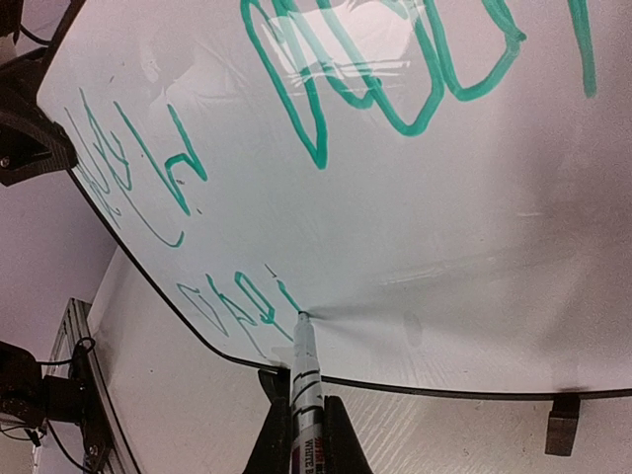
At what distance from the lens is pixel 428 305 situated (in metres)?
0.106

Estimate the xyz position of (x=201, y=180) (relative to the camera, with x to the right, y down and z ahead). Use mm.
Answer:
(-37, -20, 112)

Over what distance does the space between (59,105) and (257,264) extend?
0.394 feet

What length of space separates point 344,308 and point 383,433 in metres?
0.097

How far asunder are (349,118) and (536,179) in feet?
0.150

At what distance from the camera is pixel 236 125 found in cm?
9.1

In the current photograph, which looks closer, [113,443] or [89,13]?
[89,13]

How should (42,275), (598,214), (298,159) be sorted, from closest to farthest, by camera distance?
(598,214) < (298,159) < (42,275)

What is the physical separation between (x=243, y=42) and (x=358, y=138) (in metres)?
0.037

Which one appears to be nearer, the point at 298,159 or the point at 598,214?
the point at 598,214

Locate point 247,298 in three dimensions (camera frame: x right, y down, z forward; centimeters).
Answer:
(-2.8, 2.8, 15.4)

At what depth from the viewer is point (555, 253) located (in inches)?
2.87

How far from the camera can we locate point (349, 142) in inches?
3.15

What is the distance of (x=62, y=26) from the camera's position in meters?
0.087

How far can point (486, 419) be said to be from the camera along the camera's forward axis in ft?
0.455

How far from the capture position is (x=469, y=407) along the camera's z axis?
14.6cm

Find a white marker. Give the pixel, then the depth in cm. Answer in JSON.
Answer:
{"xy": [304, 380], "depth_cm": 9.9}

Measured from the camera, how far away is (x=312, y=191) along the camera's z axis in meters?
0.095
